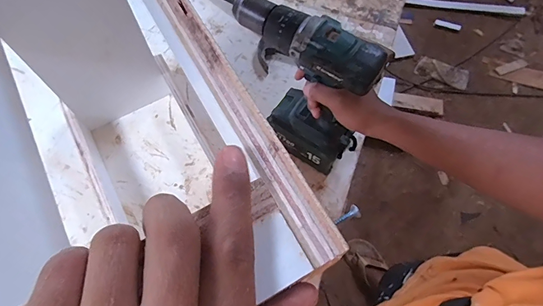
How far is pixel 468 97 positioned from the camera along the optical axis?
1.637 metres

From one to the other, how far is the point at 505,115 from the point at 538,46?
0.455 metres

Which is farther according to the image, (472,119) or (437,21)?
(437,21)

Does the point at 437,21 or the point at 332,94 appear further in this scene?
the point at 437,21

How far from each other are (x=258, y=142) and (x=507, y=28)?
2083mm

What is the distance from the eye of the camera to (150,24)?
2.604ft

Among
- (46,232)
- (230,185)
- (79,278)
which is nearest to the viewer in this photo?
(79,278)

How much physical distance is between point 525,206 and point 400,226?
3.453 ft

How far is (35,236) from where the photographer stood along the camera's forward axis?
0.978 feet

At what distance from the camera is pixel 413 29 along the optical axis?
1.750 m

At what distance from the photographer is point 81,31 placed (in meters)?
0.547

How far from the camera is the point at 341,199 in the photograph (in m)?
0.629

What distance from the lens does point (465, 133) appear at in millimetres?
431

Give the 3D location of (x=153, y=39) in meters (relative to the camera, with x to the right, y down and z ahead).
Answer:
(-0.254, -0.245, 0.780)

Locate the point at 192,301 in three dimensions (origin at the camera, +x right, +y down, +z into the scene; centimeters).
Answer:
(-2.8, 5.2, 12.6)

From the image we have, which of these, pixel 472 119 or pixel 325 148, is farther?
pixel 472 119

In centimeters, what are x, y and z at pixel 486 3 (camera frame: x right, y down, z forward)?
(107.3, -74.5, 183.6)

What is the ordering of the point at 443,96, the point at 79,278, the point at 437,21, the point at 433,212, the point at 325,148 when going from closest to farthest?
1. the point at 79,278
2. the point at 325,148
3. the point at 433,212
4. the point at 443,96
5. the point at 437,21

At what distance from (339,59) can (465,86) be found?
4.864 feet

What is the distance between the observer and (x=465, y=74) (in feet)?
5.466

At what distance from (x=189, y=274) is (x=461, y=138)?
1.293 ft

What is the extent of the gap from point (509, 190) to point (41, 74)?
638 mm

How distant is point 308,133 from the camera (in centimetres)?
57.0
